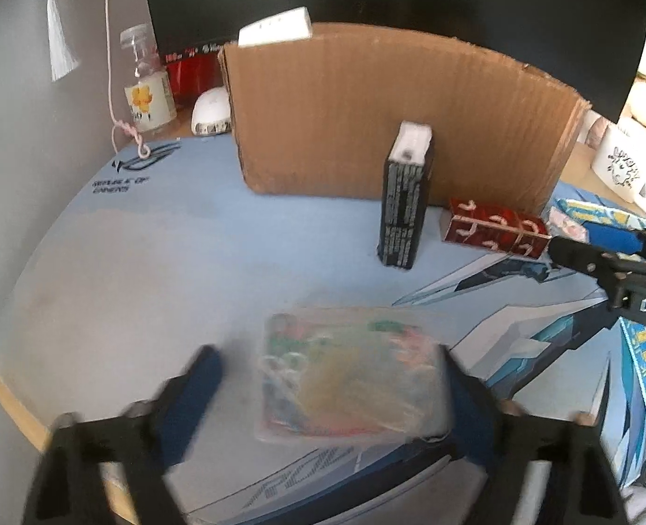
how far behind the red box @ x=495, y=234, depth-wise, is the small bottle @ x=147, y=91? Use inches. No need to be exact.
roughly 3 inches
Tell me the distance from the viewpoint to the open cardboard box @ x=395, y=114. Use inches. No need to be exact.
roughly 5 inches
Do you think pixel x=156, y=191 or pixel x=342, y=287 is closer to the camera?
pixel x=342, y=287
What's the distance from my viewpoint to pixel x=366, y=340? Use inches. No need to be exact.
roughly 5 inches
